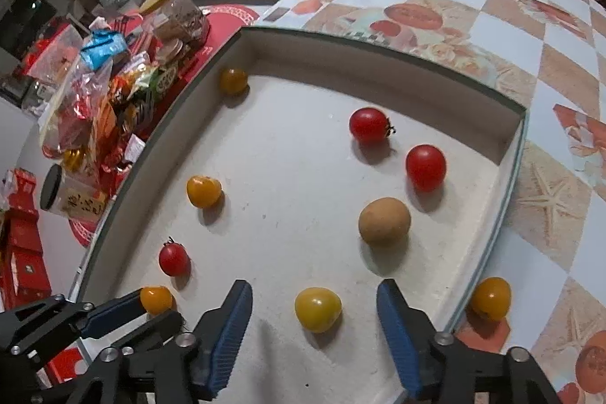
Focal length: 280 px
Operator: For the yellow tomato at (319, 307) to end up at the yellow-orange tomato at (202, 189), does it shift right or left? Answer in JSON.
Robot: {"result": "left"}
Operator: Up or down in the image: which way must the yellow tomato at (319, 307) move to reach the yellow-orange tomato at (202, 189)? Answer in JSON.
Robot: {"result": "up"}
Operator: Is the yellow tomato at (319, 307) too wide for gripper fingers that max out at 10 mm? Answer in JSON.
Robot: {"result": true}
